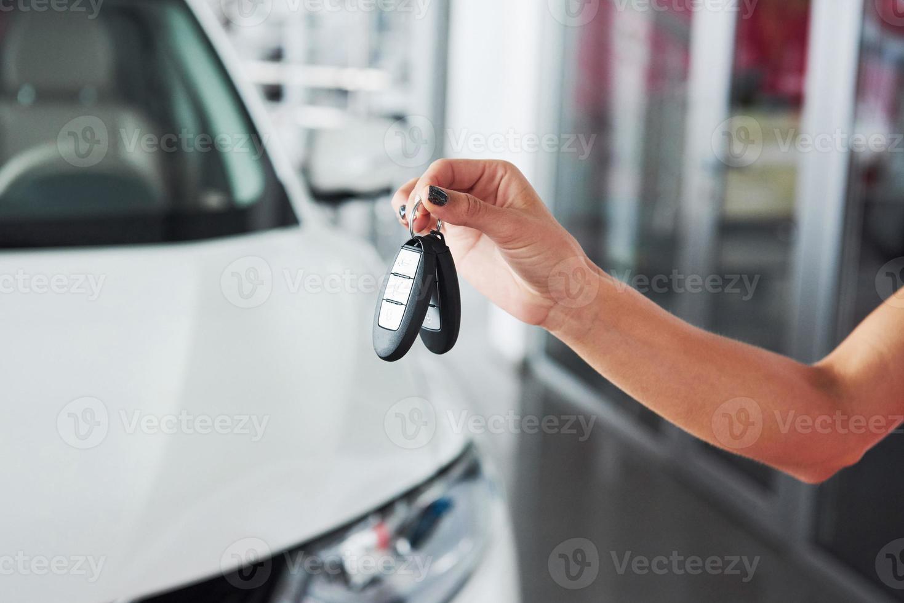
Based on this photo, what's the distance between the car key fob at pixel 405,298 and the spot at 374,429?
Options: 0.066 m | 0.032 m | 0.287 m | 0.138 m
0.287 m
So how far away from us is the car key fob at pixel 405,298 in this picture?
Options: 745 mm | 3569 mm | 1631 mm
745 mm
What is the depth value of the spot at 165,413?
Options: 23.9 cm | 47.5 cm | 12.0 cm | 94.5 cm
94.5 cm
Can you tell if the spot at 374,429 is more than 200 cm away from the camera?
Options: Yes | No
No
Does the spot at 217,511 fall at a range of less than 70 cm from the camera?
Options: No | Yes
No
